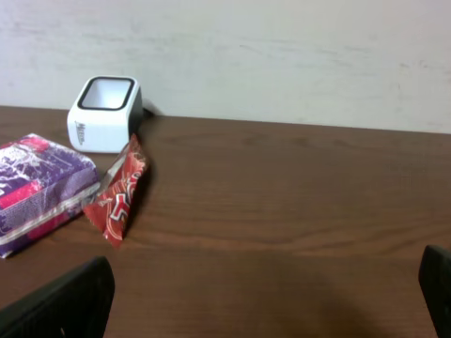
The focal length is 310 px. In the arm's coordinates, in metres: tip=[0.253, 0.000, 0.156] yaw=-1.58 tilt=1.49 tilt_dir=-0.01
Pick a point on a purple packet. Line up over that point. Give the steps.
Purple packet: at (29, 179)
Spot straight below the gripper: below the image
Gap right in the image ~ -0.227 m
Gap up in the image ~ 0.190 m
Image right, in the arm's axes = (cos(yaw), sin(yaw)) = (cos(-1.58), sin(-1.58)) = (-0.009, -1.000)
Image up, in the arm's axes = (-sin(yaw), cos(yaw)) = (1.000, -0.009)
Move = gap right * image right + gap up * image up = -0.227 * (-0.009, -1.000) + 0.190 * (1.000, -0.009) = (0.192, 0.225) m
Goal = tip + move = (0.253, 0.000) + (0.192, 0.225) = (0.445, 0.225) m
Length of the move = sqrt(0.192**2 + 0.225**2) = 0.296 m
Lined up to begin with (within 0.02 m)? 0.296 >= 0.02, so no
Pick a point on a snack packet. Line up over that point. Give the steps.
Snack packet: at (106, 211)
Spot straight below the gripper: below the image
Gap right in the image ~ -0.153 m
Gap up in the image ~ 0.187 m
Image right, in the arm's axes = (cos(yaw), sin(yaw)) = (cos(-1.58), sin(-1.58)) = (-0.009, -1.000)
Image up, in the arm's axes = (-sin(yaw), cos(yaw)) = (1.000, -0.009)
Move = gap right * image right + gap up * image up = -0.153 * (-0.009, -1.000) + 0.187 * (1.000, -0.009) = (0.188, 0.151) m
Goal = tip + move = (0.253, 0.000) + (0.188, 0.151) = (0.441, 0.151) m
Length of the move = sqrt(0.188**2 + 0.151**2) = 0.241 m
Lined up to begin with (within 0.02 m)? 0.241 >= 0.02, so no
